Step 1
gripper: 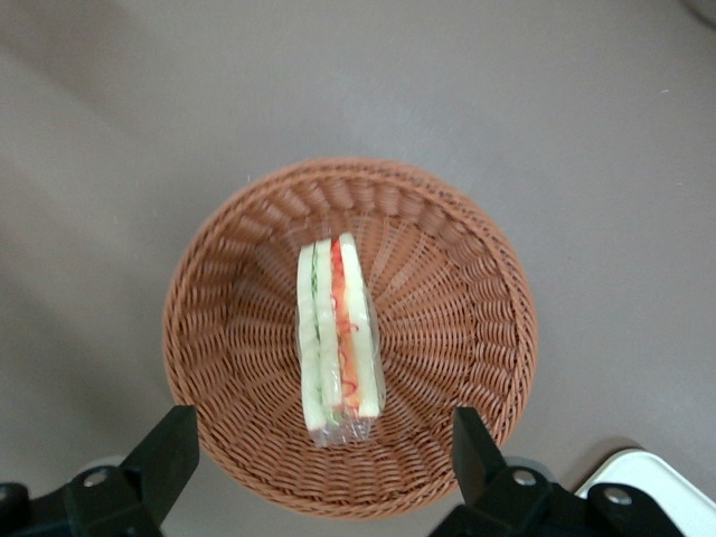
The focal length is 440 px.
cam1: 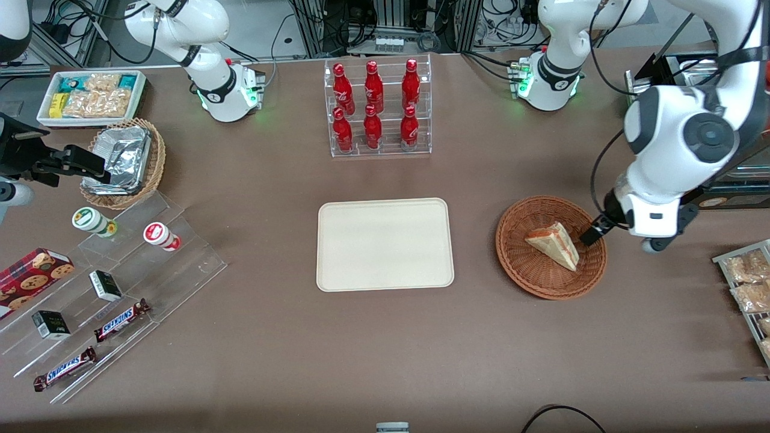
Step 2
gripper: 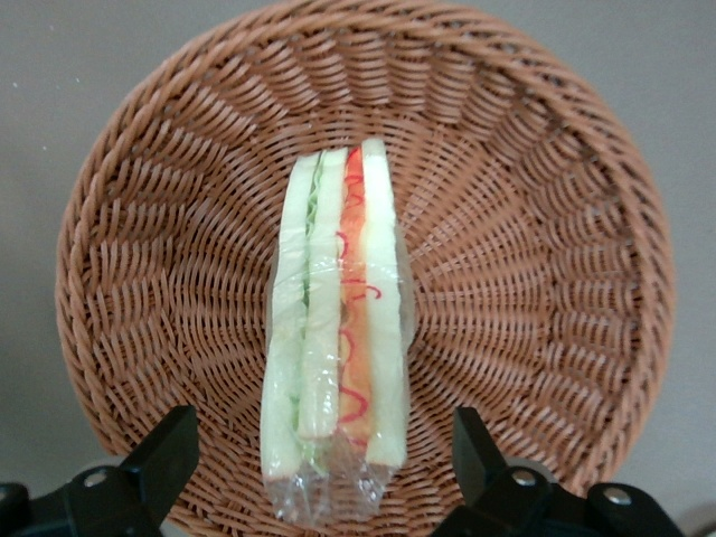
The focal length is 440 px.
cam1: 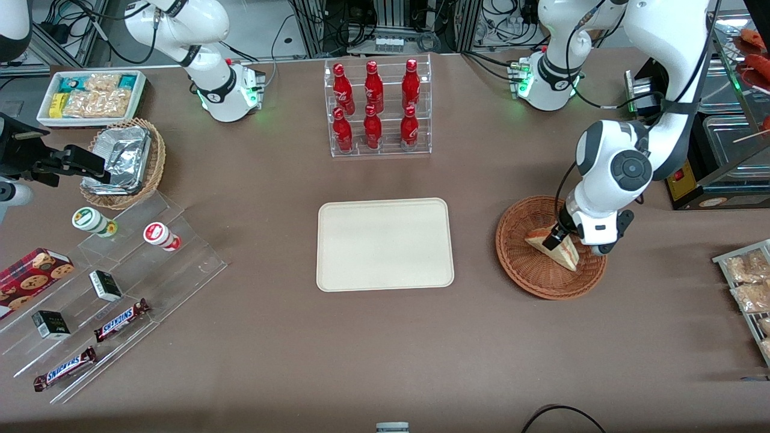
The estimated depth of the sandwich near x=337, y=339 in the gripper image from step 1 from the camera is 29cm.
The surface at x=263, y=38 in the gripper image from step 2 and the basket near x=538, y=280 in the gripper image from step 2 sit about 18cm from each other.
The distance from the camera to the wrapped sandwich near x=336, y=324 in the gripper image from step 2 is 15cm.
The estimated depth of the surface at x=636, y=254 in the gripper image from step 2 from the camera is 20cm.
